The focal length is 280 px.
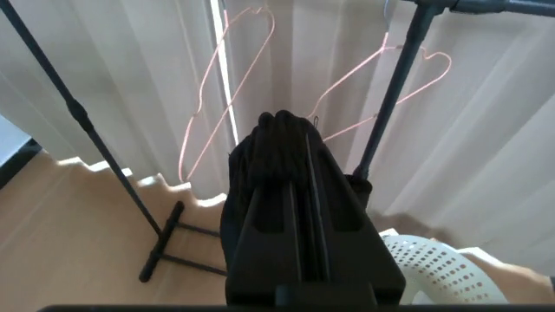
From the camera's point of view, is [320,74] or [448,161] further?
[448,161]

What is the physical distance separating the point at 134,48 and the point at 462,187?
112.9 centimetres

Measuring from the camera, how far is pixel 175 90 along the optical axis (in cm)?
91.8

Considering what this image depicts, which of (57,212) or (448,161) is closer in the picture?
(448,161)

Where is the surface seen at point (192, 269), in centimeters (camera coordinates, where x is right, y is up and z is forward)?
(-38.8, -51.8, 129.0)

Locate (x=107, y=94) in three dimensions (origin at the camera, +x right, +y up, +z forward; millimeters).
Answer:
(-631, 230, 1045)

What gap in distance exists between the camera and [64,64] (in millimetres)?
975

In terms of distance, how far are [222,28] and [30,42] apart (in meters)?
0.409

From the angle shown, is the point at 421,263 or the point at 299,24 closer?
the point at 299,24

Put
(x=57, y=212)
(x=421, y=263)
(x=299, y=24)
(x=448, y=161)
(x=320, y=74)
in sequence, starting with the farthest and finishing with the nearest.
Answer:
(x=57, y=212)
(x=421, y=263)
(x=448, y=161)
(x=320, y=74)
(x=299, y=24)

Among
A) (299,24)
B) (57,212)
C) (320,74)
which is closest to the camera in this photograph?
(299,24)

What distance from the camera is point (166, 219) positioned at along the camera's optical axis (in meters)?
1.436

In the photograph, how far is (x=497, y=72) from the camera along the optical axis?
0.617 metres

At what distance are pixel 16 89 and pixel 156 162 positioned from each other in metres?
0.640

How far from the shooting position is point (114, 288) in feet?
4.031

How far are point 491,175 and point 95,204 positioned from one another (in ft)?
5.753

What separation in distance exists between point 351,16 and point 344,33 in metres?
0.042

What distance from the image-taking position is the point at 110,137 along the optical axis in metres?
1.284

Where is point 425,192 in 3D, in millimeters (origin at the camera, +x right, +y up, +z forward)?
(556, -138, 1058)

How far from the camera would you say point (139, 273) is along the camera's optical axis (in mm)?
1272

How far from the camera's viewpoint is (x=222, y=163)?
1248mm

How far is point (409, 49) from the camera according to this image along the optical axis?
0.370 meters

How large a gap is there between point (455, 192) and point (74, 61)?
137.7cm
